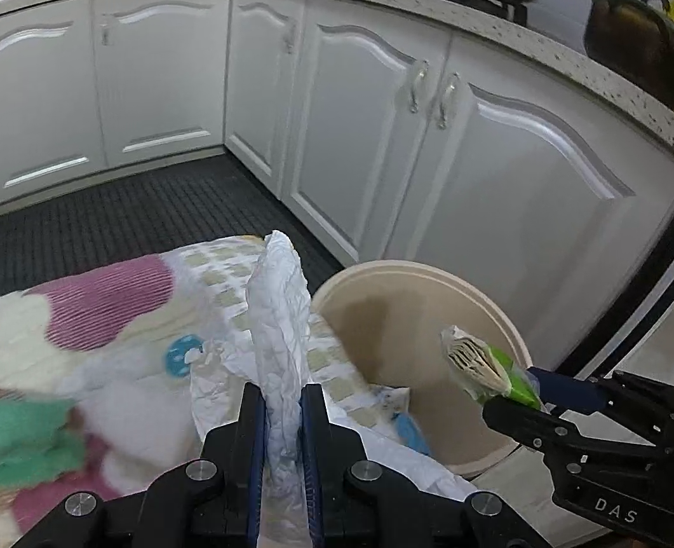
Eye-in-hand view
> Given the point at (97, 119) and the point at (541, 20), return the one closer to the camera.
point at (541, 20)
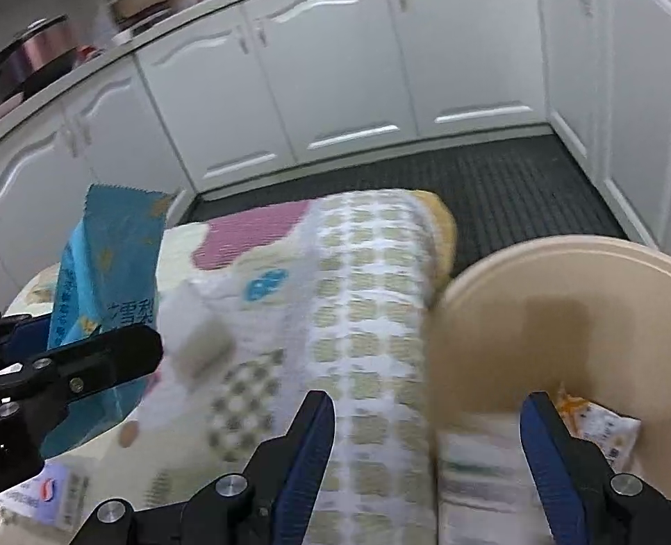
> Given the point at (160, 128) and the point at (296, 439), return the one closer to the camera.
point at (296, 439)
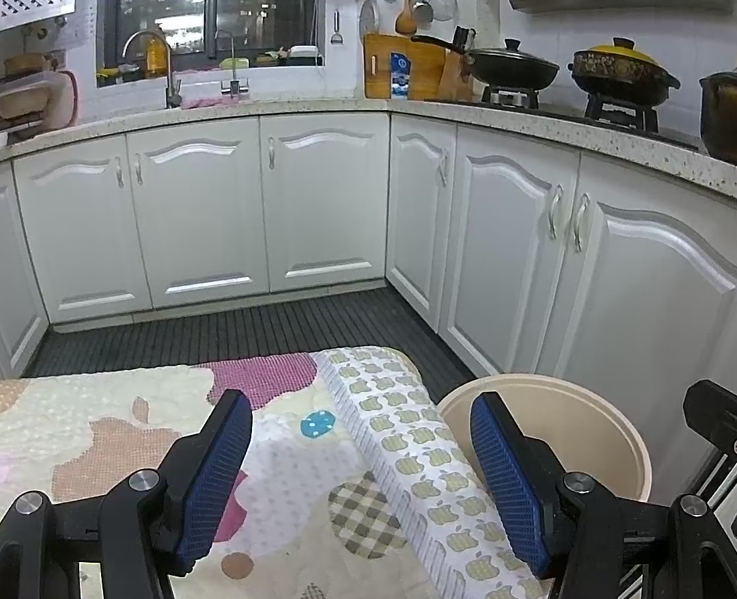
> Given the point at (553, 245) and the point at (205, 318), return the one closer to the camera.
point at (553, 245)
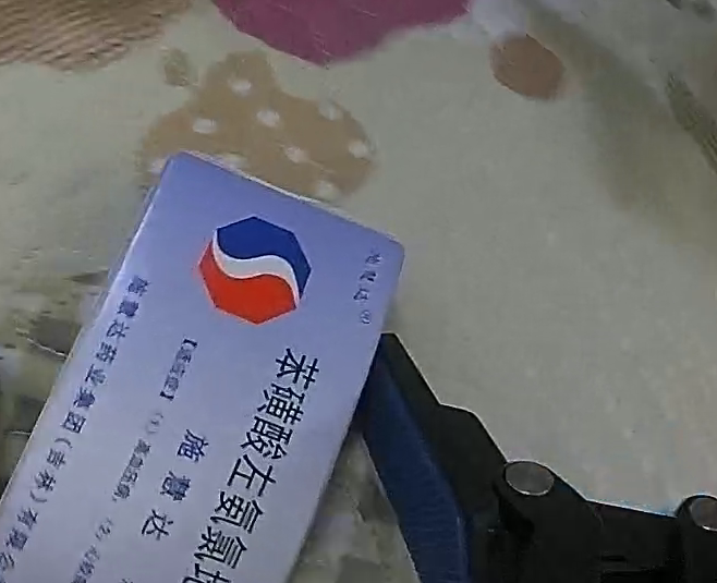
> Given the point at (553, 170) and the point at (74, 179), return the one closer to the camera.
point at (74, 179)
